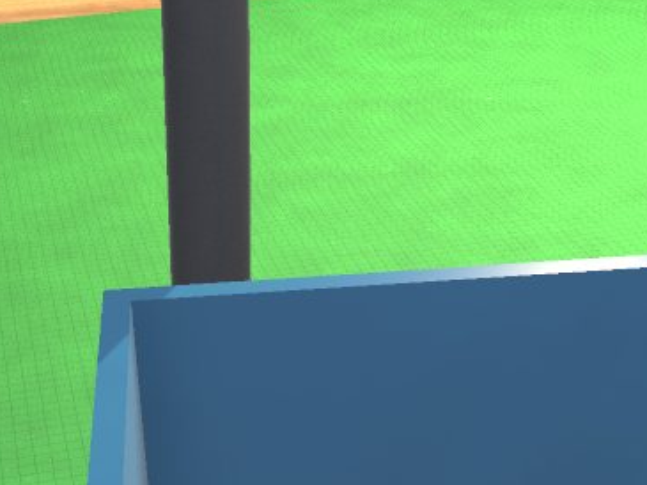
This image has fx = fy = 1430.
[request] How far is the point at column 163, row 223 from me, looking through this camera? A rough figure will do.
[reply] 51 in
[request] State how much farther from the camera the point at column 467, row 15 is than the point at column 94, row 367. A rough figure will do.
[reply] 33 in
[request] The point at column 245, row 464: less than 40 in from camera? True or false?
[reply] True
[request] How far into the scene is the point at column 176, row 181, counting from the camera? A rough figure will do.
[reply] 29 in
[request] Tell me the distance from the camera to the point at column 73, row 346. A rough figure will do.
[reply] 43 in
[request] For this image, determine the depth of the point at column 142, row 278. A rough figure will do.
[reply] 47 in
